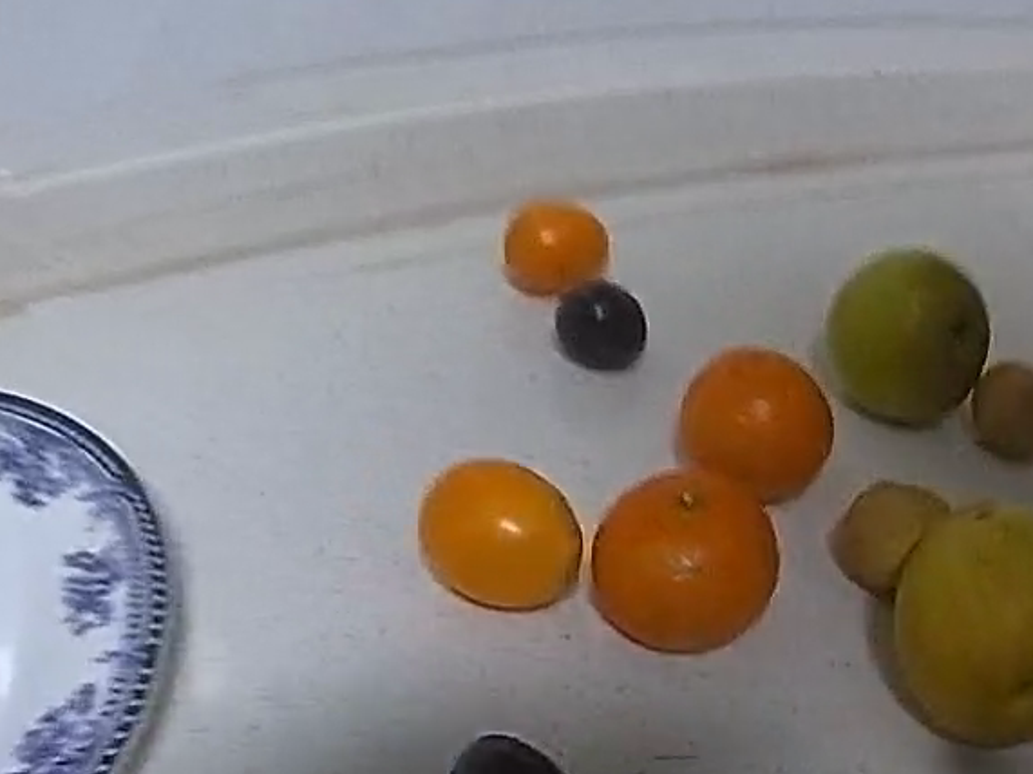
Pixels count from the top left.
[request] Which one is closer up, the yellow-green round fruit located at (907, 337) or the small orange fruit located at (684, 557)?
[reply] the small orange fruit
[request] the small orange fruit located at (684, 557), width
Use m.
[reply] 0.04 m
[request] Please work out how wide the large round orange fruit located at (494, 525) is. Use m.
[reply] 0.04 m
